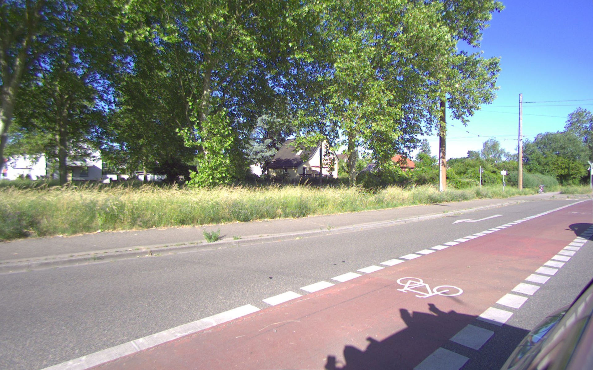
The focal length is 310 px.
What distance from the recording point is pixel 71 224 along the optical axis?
7.91 metres

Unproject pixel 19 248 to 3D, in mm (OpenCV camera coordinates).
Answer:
(-5538, 1320, 6222)

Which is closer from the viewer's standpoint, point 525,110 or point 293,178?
point 525,110

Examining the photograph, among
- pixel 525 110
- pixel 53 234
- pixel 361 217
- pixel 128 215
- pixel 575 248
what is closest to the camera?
pixel 575 248

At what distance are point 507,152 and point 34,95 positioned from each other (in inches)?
3265

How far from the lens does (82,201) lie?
8.12 meters

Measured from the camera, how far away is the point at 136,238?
7.40 meters

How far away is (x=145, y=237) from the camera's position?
7527 millimetres

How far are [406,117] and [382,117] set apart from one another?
6.74 metres

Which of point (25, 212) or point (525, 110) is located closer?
point (25, 212)

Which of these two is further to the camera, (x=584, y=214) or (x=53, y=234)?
(x=584, y=214)

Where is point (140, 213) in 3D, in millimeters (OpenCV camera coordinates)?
(-4632, 938, 9375)

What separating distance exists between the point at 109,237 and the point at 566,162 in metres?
68.2

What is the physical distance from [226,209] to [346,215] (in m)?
4.55

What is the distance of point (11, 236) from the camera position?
23.3 feet

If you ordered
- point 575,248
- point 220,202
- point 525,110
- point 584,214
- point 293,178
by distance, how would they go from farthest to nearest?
point 293,178
point 525,110
point 584,214
point 220,202
point 575,248

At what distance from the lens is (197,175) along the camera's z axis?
1530 centimetres

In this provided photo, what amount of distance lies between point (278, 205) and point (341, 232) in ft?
10.4

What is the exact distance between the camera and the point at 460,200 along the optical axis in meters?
19.8

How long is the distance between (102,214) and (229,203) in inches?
140

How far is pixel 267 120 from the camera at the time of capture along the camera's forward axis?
26.7 metres

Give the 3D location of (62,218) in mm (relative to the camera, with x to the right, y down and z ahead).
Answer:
(-5810, 908, 7748)

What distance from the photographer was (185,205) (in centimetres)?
915
